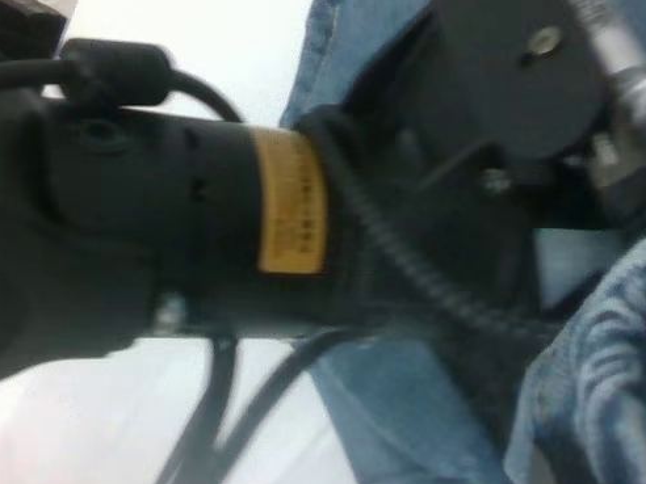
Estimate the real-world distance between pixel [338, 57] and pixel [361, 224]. 254 millimeters
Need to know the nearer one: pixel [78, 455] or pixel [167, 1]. Pixel [78, 455]
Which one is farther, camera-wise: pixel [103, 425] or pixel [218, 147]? Pixel [103, 425]
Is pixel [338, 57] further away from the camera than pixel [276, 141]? Yes
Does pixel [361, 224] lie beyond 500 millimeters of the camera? No
